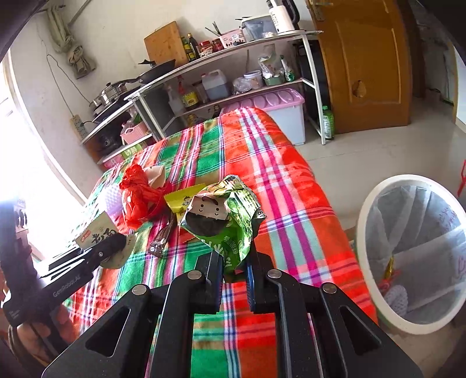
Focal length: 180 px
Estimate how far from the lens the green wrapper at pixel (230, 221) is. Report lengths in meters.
~0.094 meters
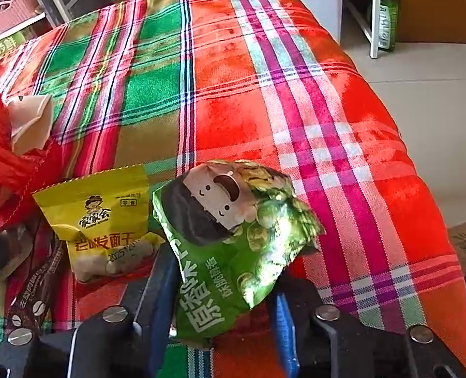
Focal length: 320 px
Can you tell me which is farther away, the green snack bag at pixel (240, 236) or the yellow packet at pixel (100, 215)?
the yellow packet
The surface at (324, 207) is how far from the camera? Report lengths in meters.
~0.136 meters
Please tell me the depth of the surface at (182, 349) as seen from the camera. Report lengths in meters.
~0.115 meters
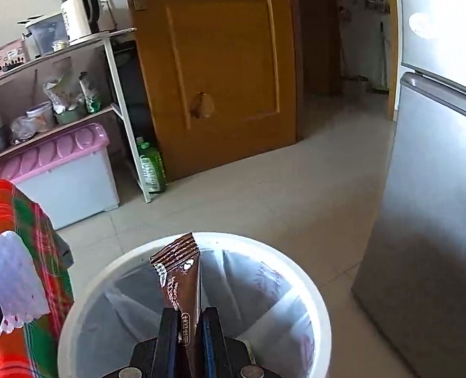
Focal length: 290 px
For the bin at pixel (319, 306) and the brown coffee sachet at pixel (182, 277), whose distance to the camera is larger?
the bin
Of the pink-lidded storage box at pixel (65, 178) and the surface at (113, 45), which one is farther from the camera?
the surface at (113, 45)
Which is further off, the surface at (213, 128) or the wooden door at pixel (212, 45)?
the surface at (213, 128)
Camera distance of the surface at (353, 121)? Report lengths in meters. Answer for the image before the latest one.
~0.163 meters
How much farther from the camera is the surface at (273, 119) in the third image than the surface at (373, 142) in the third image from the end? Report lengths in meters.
0.607 meters
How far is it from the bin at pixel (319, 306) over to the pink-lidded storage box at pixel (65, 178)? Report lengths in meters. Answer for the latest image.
~1.064 meters
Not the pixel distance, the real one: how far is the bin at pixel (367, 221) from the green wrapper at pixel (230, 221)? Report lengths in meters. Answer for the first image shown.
~0.197 meters
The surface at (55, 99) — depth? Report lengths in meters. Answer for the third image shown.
~1.044 meters
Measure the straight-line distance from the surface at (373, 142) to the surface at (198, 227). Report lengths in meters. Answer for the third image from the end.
~1.300 meters
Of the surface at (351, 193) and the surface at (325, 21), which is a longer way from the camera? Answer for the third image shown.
the surface at (325, 21)
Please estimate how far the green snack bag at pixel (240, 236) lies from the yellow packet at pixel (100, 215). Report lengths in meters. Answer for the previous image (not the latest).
~0.066 meters
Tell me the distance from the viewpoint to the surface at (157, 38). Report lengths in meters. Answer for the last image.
~1.037 meters
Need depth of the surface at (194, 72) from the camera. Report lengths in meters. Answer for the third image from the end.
~1.065 meters
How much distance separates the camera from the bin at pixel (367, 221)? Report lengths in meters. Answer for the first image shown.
~0.182 meters
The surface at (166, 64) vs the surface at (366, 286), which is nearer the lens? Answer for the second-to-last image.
the surface at (366, 286)
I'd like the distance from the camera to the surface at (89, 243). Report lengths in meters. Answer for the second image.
~0.127 meters
